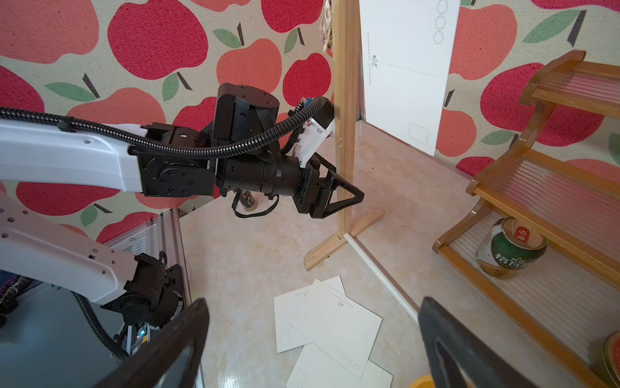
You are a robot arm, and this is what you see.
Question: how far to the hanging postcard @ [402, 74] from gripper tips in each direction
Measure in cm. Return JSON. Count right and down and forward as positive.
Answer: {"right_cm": 8.1, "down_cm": -8.5, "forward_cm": 15.7}

